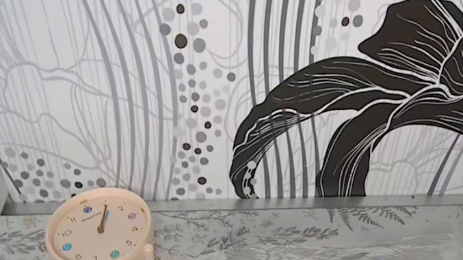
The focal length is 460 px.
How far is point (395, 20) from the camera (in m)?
0.53
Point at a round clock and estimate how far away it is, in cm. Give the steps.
Location: (101, 226)
Endpoints: (46, 249), (151, 222)
Size in pixels = sqrt((151 - 46)^2 + (249 - 222)^2) = 108 px
Physical size ≈ 12.3 cm
Depth = focal length * physical size / size in pixels = 460 * 12.3 / 108 = 52.4 cm
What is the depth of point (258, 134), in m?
0.61
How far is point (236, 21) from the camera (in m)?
0.52
